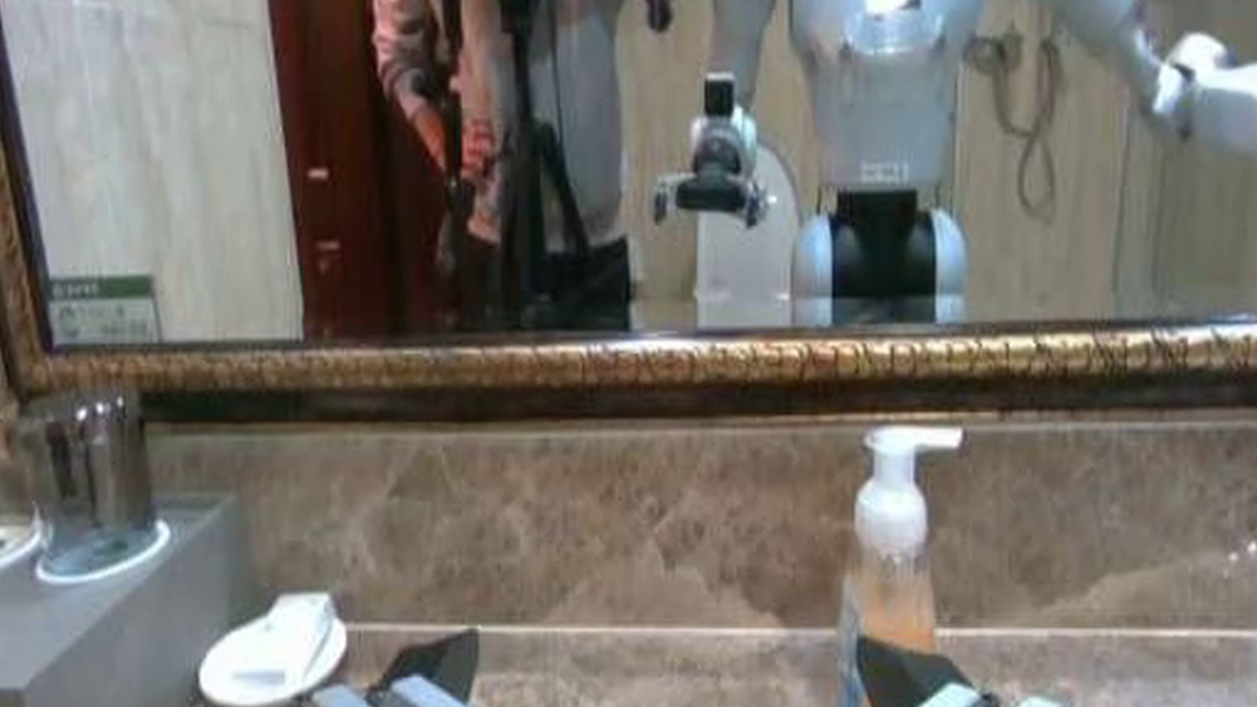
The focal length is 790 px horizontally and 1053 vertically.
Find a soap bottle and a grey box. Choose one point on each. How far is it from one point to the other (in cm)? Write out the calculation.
Soap bottle: at (889, 597), depth ≈ 40.6 cm
Grey box: at (6, 703), depth ≈ 37.6 cm
Gap in the image plane ≈ 43.3 cm
Depth gap = 40.6 - 37.6 = 3.0 cm
Total distance = sqrt(gap in the image plane^2 + depth gap^2) = sqrt(43.3^2 + 3.0^2) = 43.4 cm
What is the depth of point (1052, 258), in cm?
212.2
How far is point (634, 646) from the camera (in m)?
0.518
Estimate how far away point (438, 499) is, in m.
0.529
